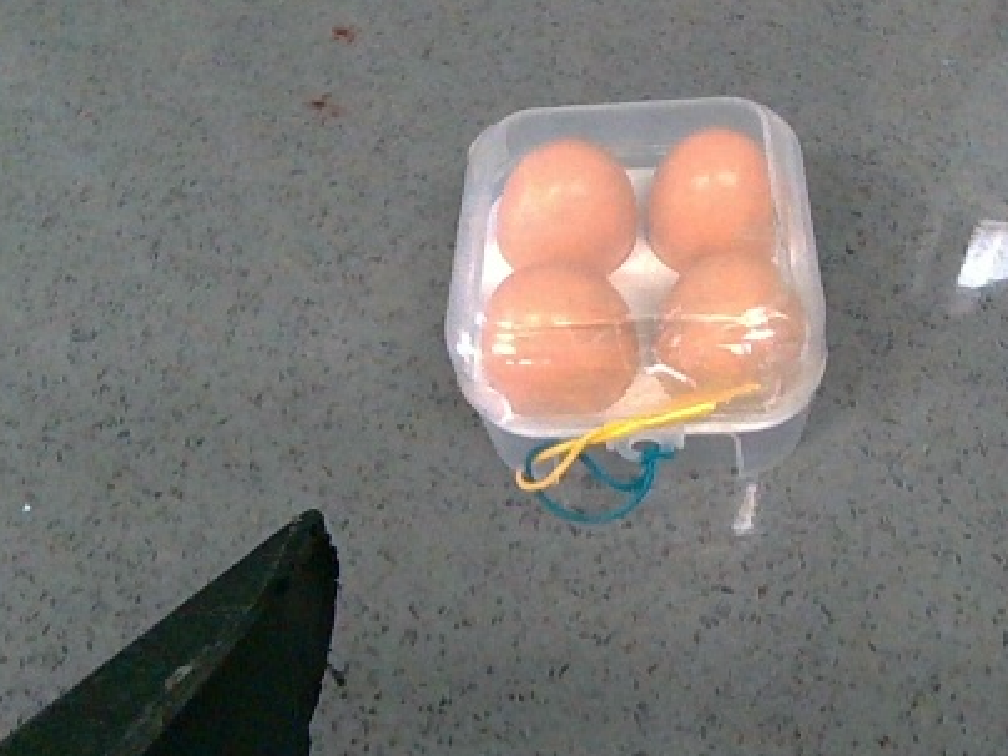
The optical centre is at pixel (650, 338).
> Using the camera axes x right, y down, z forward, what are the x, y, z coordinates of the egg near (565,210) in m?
(-0.024, -0.036, 0.278)
